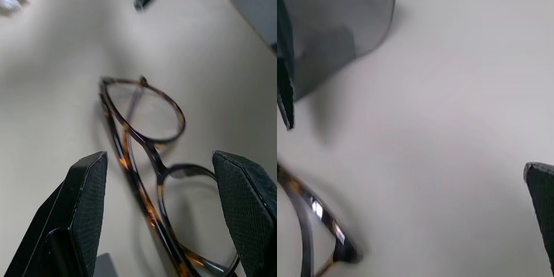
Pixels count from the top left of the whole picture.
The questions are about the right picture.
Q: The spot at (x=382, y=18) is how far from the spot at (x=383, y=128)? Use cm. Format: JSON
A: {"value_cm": 9.5}
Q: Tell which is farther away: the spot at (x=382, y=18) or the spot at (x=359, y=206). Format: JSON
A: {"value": "spot at (x=382, y=18)"}
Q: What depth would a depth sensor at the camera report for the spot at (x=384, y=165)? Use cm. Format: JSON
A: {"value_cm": 19.0}
